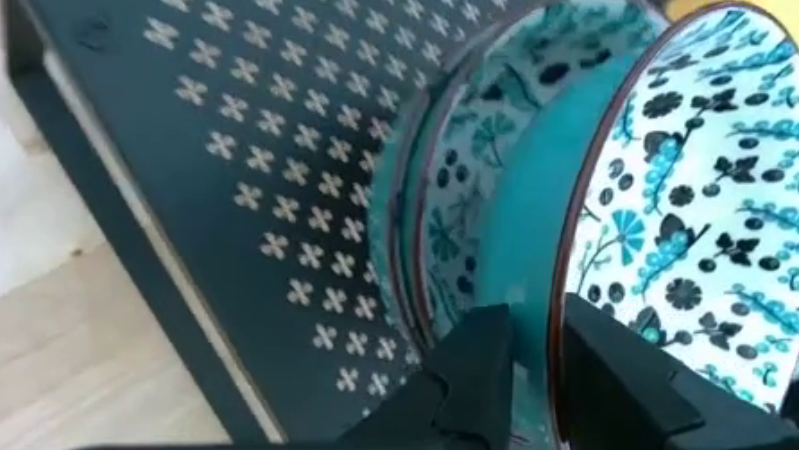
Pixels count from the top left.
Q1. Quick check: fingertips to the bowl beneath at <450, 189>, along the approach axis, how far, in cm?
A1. 3.1 centimeters.

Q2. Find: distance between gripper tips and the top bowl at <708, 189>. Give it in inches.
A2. Looks like 3.9 inches.

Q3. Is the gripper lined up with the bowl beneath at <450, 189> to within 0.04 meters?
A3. yes

